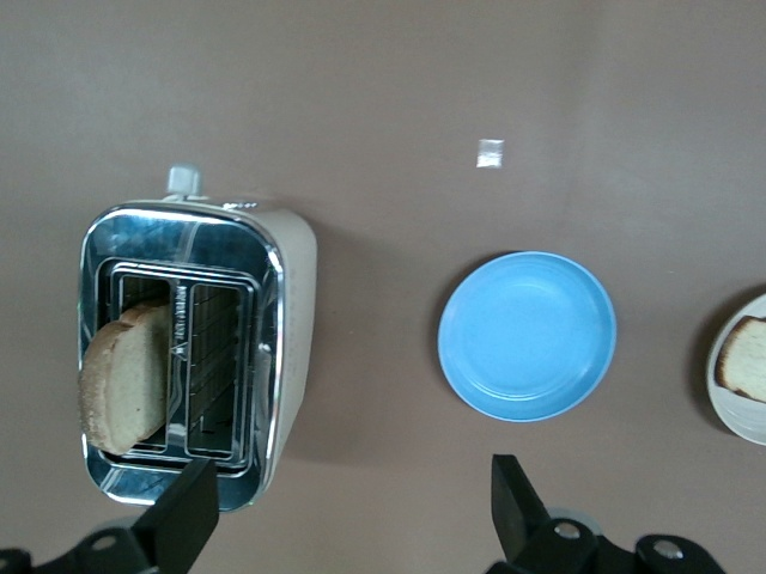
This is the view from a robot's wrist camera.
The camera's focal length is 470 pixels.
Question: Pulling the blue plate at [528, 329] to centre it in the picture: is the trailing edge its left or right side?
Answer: right

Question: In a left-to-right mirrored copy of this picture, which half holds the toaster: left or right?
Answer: right

